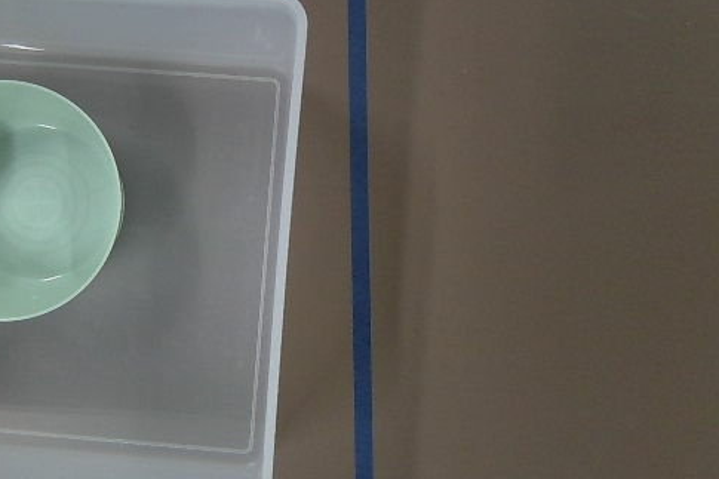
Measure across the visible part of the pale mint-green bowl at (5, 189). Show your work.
True size ~ 11.9 cm
Edges: (4, 80), (4, 321)
Size in pixels = 321 - 80 = 241 px
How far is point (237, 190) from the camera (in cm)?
38.3
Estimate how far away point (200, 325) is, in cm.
38.3
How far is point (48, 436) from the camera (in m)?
0.385
